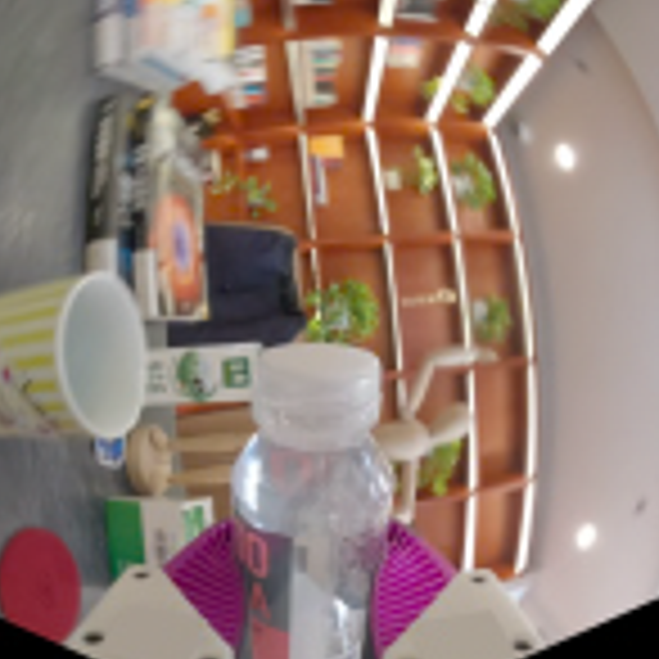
camera proximity the point at (209, 133) vs the point at (593, 489) = the point at (593, 489)
the point at (566, 101) or the point at (413, 119) farther away = the point at (413, 119)
the point at (593, 489) → the point at (476, 390) length = 1.0 m
est. distance the point at (209, 133) to the point at (566, 101) = 2.3 m
the point at (236, 128) depth = 2.3 m
the point at (476, 390) depth from viewpoint = 2.4 m
